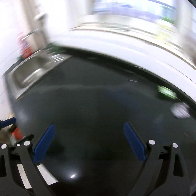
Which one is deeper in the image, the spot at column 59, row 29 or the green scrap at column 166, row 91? spot at column 59, row 29
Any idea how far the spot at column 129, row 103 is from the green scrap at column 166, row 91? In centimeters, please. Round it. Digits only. 18
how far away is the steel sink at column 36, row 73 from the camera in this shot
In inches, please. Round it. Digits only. 28
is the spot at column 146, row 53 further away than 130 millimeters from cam yes
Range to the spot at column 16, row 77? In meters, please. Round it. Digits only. 0.56
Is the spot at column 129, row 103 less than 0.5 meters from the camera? yes
